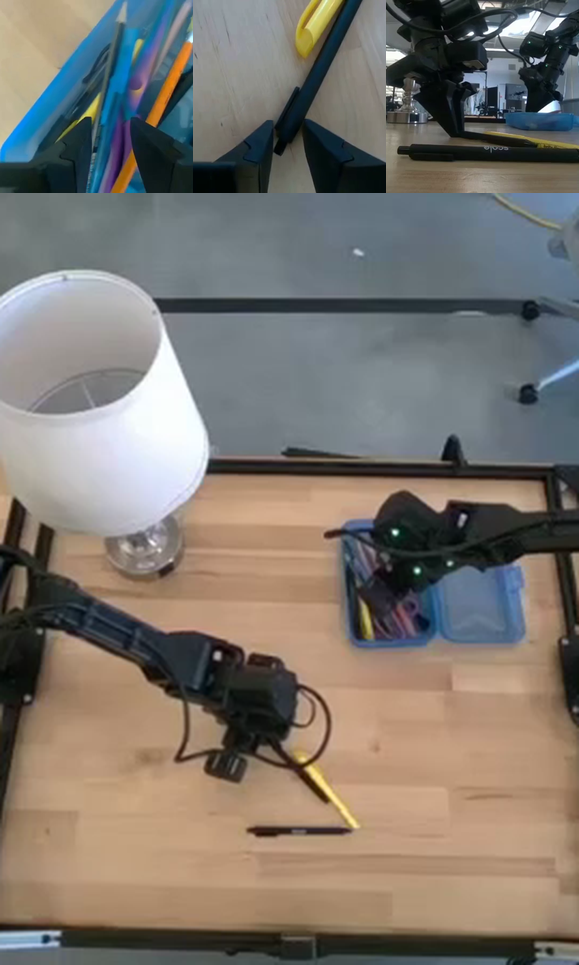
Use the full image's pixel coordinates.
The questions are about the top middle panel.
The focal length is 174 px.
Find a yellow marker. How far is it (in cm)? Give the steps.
Pixel: (314, 24)
Opposite edges: (301, 15), (324, 29)
Apparent size = sqrt((324 - 301)^2 + (29 - 15)^2) = 27 px
Actual size: about 1.6 cm
Distance = focal length * actual size / apparent size = 174 * 1.6 / 27 = 10.3 cm
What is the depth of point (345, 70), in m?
0.110
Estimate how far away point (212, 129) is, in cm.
10.3
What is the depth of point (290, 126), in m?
0.098
